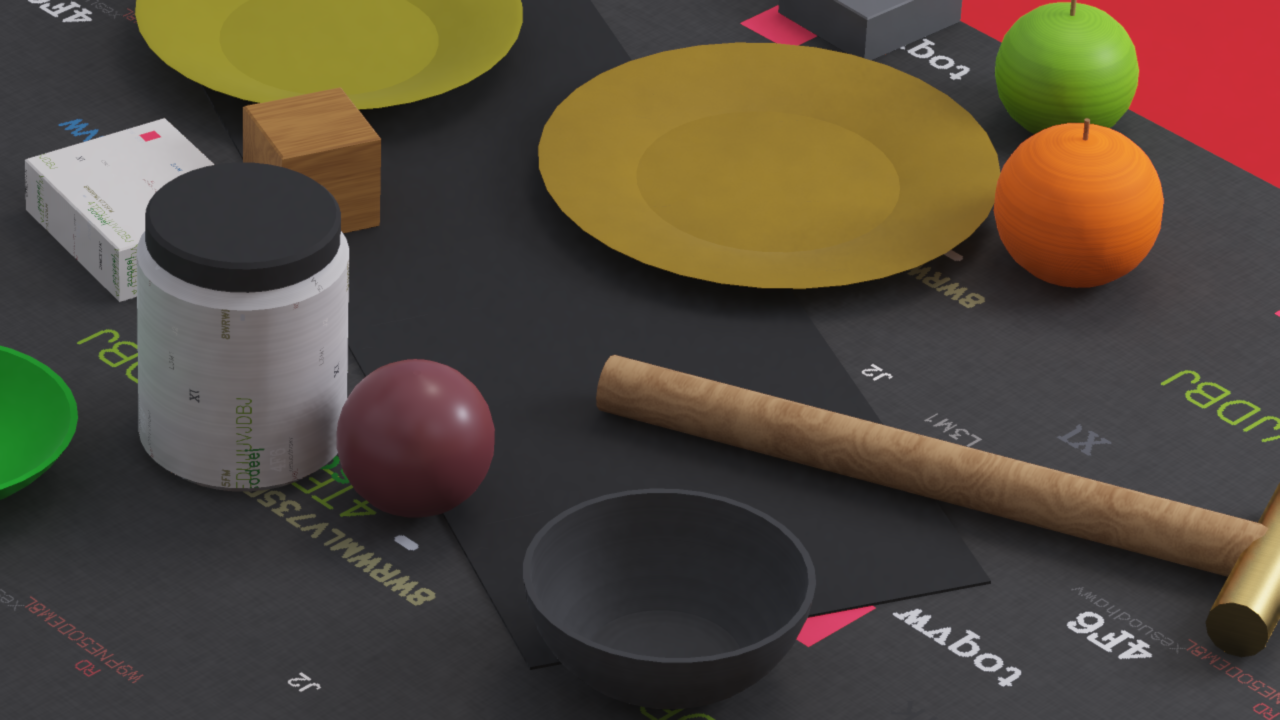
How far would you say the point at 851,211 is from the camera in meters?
2.510

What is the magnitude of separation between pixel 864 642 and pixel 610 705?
0.377 ft

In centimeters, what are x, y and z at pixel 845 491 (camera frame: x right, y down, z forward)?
(8.8, 5.6, 233.2)

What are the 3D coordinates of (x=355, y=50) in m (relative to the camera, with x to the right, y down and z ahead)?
(-0.136, -0.148, 2.611)

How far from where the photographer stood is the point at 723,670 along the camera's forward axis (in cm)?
215.8

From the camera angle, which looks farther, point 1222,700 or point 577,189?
point 577,189

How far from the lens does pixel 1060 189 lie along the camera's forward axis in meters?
2.432

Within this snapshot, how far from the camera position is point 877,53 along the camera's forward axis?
263.4cm

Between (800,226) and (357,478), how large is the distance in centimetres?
31.3

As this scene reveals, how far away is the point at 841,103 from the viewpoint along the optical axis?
2.581 metres

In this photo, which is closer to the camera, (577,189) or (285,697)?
(285,697)

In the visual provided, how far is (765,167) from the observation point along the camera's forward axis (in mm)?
2539

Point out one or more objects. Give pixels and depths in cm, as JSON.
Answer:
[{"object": "ball", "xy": [415, 438], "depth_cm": 226.0}, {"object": "block", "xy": [321, 149], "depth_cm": 245.3}]

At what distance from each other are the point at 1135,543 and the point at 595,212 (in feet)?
1.091

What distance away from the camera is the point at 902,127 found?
8.408 feet

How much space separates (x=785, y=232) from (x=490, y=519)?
261 millimetres

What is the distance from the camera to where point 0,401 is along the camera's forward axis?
92.34 inches

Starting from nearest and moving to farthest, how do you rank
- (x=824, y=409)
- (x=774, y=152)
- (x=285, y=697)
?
1. (x=285, y=697)
2. (x=824, y=409)
3. (x=774, y=152)
